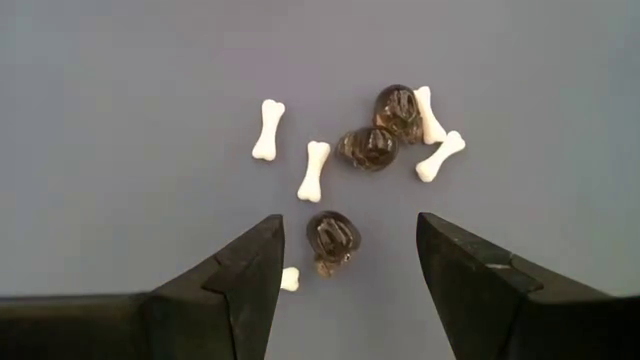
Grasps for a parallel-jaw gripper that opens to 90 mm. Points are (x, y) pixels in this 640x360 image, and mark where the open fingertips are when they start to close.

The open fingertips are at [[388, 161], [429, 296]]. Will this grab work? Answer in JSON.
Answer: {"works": false, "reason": "misses"}

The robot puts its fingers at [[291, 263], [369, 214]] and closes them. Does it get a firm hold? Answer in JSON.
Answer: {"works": true}

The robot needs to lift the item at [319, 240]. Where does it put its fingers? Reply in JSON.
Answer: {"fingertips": [[289, 283], [363, 197]]}

